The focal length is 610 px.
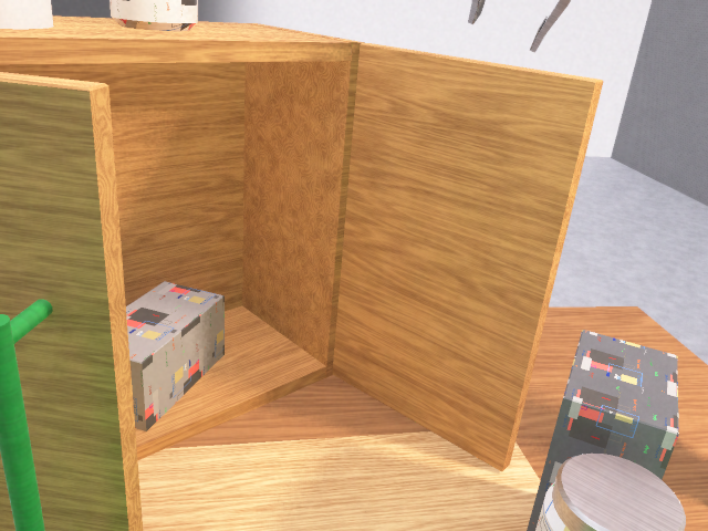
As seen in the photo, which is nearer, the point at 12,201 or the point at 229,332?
the point at 12,201

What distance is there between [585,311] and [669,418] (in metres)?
0.485

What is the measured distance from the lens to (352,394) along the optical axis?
606mm

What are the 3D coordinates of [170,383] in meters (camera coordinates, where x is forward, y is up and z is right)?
(0.531, -0.102, -0.159)

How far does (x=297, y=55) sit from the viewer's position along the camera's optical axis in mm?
462

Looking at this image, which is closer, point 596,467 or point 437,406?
point 596,467

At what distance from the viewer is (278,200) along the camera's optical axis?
0.619 metres

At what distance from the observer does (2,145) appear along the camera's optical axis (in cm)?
23.0

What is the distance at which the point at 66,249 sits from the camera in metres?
0.245

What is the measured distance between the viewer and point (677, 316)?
102.85 inches

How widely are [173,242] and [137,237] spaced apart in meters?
0.039

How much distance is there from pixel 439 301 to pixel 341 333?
5.05 inches

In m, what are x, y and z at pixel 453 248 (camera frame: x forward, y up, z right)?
(0.491, 0.014, 0.079)

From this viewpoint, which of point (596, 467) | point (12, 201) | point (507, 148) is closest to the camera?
point (12, 201)

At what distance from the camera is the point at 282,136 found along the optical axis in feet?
1.934

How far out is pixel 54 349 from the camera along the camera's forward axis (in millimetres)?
266

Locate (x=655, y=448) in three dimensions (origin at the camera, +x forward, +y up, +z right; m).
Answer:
(0.346, -0.103, 0.170)

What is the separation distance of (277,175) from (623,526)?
434 millimetres

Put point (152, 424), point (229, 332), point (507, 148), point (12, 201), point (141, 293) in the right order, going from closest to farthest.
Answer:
point (12, 201), point (507, 148), point (152, 424), point (141, 293), point (229, 332)

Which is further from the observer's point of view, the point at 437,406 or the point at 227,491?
the point at 437,406

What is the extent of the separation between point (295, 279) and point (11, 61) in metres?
0.341

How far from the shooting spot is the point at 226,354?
62.5cm

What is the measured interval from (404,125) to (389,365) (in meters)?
0.221
